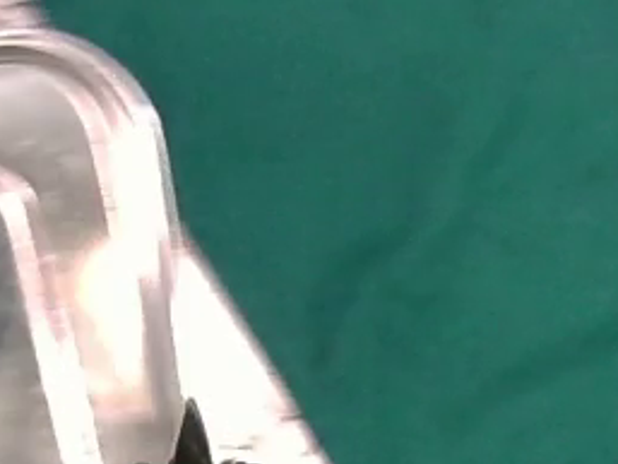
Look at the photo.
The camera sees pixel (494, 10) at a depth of 283 mm.
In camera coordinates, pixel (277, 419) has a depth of 291 mm.
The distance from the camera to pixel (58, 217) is 258 mm.
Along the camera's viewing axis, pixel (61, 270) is 261 mm out.
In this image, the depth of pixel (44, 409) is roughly 268 mm.
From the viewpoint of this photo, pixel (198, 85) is 258 mm away.
